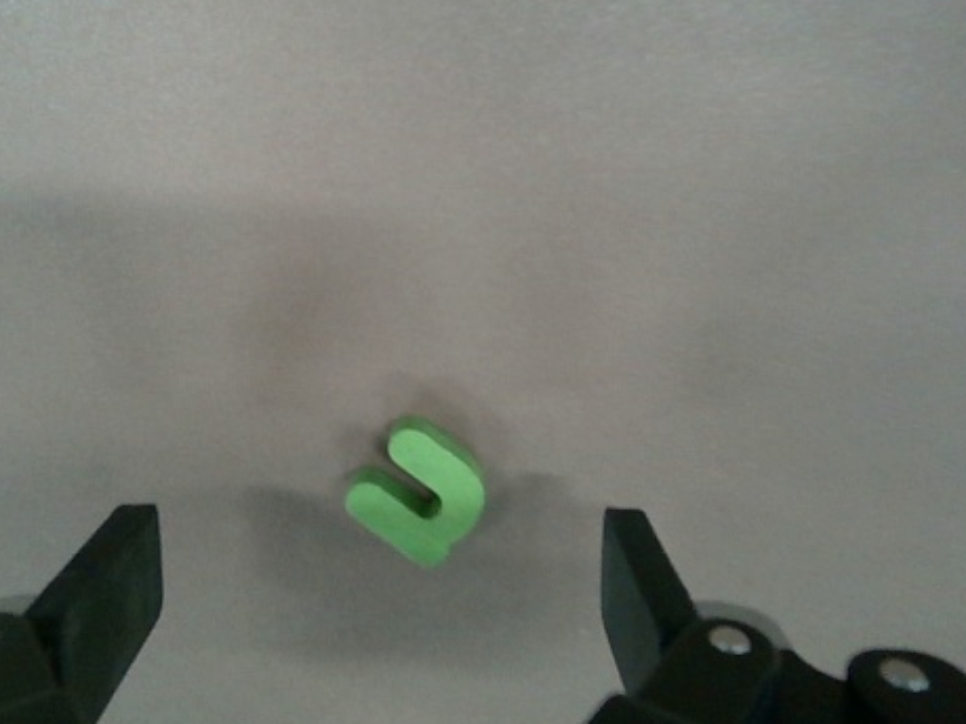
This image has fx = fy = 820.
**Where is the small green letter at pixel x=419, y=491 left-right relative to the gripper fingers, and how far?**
right: 0.8 centimetres

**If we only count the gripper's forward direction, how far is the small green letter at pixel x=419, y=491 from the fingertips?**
0.5 centimetres

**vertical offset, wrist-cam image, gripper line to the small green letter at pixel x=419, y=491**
up: 1.2 centimetres

